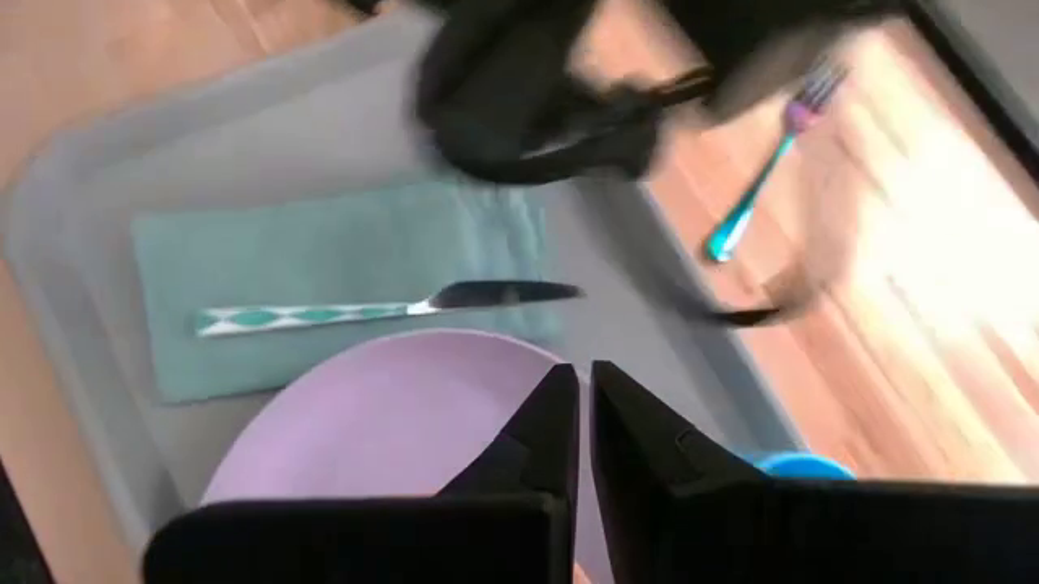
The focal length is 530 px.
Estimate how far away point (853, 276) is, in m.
0.39
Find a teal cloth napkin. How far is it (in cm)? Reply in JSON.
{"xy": [377, 245], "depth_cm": 32.9}
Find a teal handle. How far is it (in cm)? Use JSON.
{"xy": [239, 318], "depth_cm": 30.7}
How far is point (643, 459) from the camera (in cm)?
6.5
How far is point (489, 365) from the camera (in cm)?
31.3
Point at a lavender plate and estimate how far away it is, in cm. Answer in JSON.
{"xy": [395, 412], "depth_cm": 30.7}
